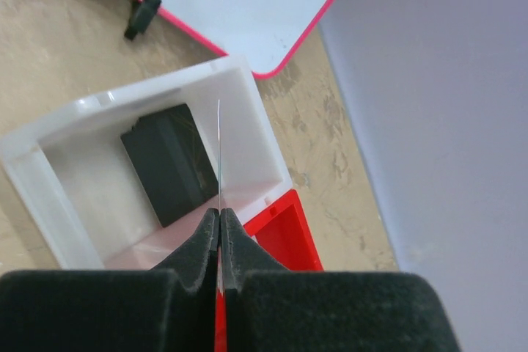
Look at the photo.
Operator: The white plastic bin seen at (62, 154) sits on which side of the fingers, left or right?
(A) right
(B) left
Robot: B
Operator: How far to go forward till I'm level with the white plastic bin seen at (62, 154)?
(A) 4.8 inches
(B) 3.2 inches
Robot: B
